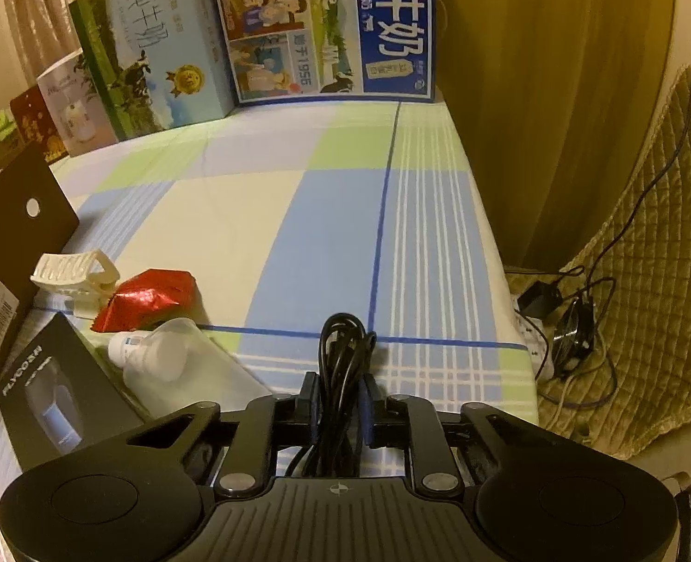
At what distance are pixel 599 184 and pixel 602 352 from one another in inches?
13.40

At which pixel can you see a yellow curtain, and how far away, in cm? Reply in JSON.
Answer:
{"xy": [548, 117], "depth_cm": 48.1}

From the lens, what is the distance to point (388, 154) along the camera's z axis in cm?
31.7

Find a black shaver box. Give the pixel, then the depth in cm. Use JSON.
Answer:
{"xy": [59, 395], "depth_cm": 12.6}

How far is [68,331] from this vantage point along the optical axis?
0.155 metres

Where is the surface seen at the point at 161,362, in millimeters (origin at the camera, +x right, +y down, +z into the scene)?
(-99, 43, 165)

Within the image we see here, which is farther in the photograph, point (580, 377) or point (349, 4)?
point (580, 377)

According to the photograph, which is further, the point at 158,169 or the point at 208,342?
the point at 158,169

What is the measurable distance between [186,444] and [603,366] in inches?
25.71

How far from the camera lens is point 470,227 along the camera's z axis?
24.4 cm

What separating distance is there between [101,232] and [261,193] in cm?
17.6

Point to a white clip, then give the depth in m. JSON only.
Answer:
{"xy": [78, 273], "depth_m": 0.188}

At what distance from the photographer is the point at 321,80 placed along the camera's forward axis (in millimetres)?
405

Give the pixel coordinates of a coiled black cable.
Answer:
(342, 349)

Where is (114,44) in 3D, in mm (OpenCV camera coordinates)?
(-314, -334, 312)

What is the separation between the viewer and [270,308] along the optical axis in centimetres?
21.0

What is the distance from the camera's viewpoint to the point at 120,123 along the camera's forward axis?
1.368 ft

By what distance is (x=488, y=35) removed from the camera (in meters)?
0.397

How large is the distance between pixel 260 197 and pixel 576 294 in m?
0.547

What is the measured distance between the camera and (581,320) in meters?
0.429

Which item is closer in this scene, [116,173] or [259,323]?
[259,323]

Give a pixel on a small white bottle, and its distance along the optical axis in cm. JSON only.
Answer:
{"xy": [143, 347], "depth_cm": 16.7}

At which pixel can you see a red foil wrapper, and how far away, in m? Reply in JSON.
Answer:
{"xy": [147, 298], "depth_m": 0.187}
